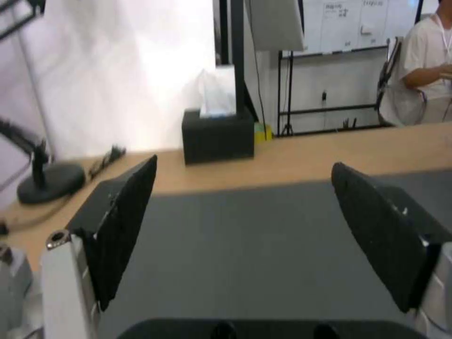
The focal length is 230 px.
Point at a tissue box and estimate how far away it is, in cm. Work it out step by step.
Position in the image: (225, 138)
Edge pixels: (182, 137), (253, 134)
Size in the image = √((253 − 182)² + (137 − 134)²) = 71 px
Physical size ≈ 19.6 cm
Depth = focal length × physical size / size in the image = 230 × 19.6 / 71 = 63.5 cm
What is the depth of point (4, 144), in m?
0.673
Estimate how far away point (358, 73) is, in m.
2.913
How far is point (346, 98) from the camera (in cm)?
300.7
